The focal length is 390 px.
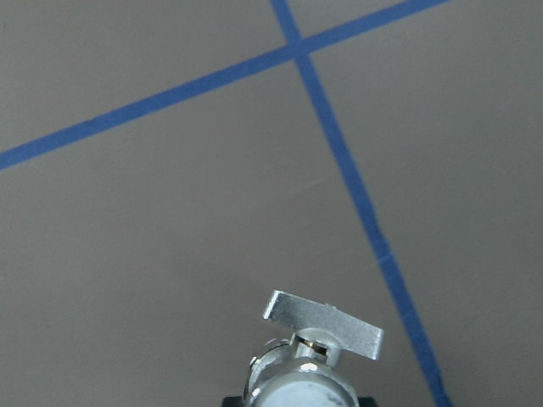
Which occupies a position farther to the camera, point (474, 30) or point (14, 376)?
point (474, 30)

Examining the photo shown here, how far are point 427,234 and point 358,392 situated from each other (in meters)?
0.100

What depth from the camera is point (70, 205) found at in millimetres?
234

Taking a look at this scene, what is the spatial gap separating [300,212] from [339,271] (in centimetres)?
4.2

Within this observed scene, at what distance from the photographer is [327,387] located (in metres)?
0.135

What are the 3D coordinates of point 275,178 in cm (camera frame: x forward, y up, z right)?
(23.6, 1.6, 0.2)

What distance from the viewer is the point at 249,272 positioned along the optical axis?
0.757 feet

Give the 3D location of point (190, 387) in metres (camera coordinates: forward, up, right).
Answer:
(0.224, -0.104, -0.046)

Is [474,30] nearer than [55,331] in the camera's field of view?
No

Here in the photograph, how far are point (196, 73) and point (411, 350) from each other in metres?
0.209

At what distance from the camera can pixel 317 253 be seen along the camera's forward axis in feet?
0.761

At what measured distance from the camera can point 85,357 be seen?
0.226 meters

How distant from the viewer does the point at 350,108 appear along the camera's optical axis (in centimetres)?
24.1

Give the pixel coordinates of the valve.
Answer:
(318, 348)

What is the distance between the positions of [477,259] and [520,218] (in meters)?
0.037

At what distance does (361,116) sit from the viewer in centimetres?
24.1

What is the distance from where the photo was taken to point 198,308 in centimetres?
22.8
